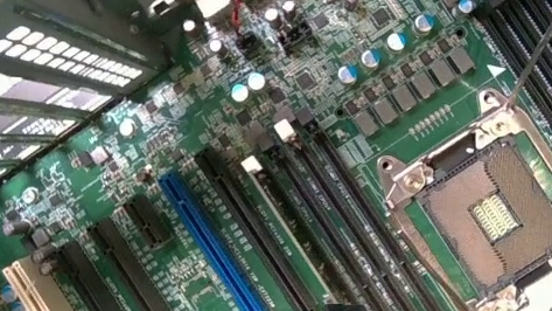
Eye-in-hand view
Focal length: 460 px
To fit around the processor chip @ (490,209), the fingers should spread 4.9 cm.
